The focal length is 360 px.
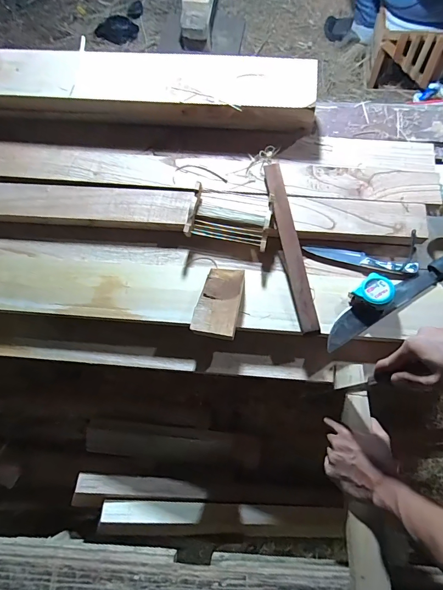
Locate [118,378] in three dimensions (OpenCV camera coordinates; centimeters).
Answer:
(-25.3, 20.4, 89.8)

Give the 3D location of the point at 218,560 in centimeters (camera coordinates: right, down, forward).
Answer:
(-0.4, 40.3, 56.5)

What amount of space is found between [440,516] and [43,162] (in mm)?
837

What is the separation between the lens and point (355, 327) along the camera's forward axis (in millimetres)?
599

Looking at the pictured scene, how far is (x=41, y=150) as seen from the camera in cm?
71.4

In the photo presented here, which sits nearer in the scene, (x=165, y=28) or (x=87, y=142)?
(x=87, y=142)

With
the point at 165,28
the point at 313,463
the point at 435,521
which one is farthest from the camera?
the point at 165,28

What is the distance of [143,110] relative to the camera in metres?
0.68

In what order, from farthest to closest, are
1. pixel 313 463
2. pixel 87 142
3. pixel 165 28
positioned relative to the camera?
pixel 165 28, pixel 313 463, pixel 87 142

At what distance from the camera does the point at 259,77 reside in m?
0.65

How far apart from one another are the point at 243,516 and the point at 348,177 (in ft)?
2.41

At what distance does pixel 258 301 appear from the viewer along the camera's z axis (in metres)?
0.63

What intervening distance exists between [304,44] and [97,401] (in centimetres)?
178.8

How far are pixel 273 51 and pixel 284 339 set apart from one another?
159.3cm

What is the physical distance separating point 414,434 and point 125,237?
0.83 meters

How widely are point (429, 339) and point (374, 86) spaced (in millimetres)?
1529

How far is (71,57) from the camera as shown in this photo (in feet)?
2.27

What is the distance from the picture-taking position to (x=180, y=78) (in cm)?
66.1

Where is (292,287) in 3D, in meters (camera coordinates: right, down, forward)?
(0.126, -0.014, 0.622)

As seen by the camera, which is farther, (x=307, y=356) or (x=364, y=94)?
(x=364, y=94)

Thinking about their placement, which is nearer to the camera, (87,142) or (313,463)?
(87,142)

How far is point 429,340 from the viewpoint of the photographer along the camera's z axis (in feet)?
1.27

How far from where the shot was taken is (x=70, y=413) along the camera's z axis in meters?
0.86
